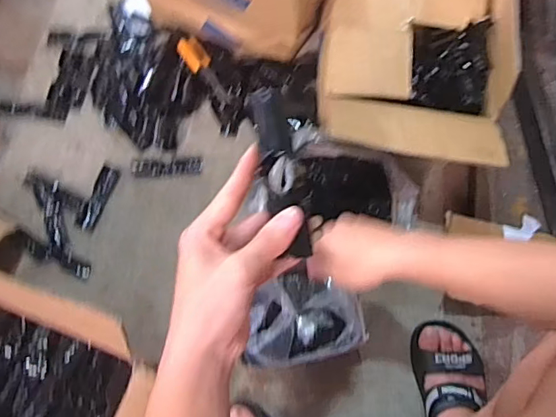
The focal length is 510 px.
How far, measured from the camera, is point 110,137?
0.94 meters

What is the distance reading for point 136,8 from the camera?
103.7cm

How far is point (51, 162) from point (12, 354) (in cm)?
34.5

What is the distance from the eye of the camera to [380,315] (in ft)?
2.84

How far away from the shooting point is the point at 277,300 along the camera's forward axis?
738 millimetres

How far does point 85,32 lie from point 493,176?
0.84 meters

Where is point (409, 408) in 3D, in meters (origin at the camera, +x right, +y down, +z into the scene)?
(0.215, 0.327, 0.827)

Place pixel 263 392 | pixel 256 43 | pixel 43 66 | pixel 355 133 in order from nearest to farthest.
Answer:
pixel 355 133, pixel 263 392, pixel 256 43, pixel 43 66

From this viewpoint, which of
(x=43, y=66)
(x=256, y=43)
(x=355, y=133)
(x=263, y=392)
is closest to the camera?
(x=355, y=133)

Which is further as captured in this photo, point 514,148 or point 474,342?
point 514,148

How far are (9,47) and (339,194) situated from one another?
0.72m

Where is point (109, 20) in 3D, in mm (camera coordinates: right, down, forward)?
(-345, -385, 1039)

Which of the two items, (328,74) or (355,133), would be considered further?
(328,74)

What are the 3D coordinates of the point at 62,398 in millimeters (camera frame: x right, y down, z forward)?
(-296, 262, 697)

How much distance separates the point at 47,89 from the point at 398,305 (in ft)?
2.53

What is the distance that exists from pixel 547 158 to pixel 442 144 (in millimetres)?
299

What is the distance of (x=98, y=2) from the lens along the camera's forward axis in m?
1.05

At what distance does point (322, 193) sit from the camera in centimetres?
87.0

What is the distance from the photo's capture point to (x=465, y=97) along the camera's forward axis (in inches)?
33.78

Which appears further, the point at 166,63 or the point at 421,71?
the point at 166,63

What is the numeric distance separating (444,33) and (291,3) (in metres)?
0.28

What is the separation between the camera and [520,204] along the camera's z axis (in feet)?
3.00

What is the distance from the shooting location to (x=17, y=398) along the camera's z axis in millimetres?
720
